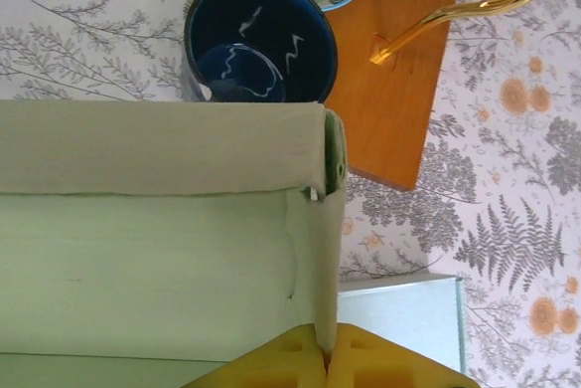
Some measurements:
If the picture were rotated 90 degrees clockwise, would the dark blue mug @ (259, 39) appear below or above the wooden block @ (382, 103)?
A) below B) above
B
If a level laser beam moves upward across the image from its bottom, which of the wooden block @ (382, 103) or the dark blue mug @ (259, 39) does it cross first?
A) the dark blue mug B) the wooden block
B
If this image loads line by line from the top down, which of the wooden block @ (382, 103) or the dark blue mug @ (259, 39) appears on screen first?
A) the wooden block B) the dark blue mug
B
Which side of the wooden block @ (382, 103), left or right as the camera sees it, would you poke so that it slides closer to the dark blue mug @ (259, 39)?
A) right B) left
A
